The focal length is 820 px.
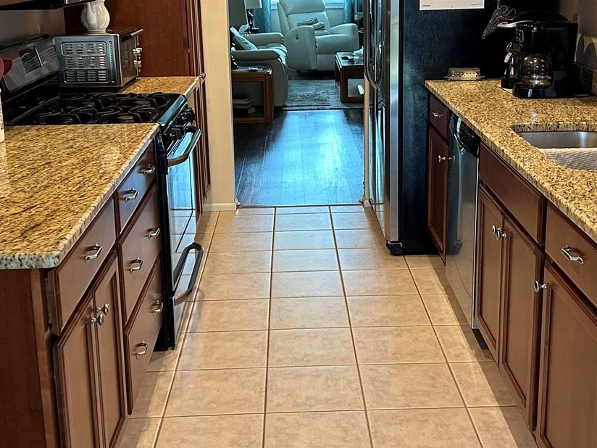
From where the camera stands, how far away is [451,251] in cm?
361

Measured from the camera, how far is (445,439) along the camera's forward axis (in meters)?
2.62

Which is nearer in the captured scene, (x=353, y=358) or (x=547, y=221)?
(x=547, y=221)

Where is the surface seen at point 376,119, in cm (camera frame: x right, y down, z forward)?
(42, -56, 439)

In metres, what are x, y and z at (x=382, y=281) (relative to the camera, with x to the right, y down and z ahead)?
(0.40, 0.27, 3.90)

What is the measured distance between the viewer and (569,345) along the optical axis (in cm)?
204

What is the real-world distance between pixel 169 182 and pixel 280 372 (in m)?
0.85

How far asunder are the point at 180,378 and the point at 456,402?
0.99 meters

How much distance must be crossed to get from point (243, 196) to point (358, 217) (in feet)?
2.93

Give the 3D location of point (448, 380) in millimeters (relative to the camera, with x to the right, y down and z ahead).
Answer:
(537, 555, 2982)

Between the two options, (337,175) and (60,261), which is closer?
(60,261)

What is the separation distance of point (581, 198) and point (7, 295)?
1.32m

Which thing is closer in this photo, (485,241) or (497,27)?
(485,241)

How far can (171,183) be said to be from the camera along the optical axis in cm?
329

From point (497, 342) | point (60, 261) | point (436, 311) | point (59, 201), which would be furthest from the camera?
point (436, 311)

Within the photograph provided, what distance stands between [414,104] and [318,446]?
1994 millimetres

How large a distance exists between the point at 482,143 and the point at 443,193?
33.0 inches

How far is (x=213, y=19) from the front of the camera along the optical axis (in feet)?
16.0

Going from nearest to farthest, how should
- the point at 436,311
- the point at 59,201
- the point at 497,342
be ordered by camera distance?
1. the point at 59,201
2. the point at 497,342
3. the point at 436,311

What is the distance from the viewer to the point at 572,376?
2023 millimetres

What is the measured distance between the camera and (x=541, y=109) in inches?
126

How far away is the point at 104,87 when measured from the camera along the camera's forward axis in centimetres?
382

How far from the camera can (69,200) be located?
2081 millimetres
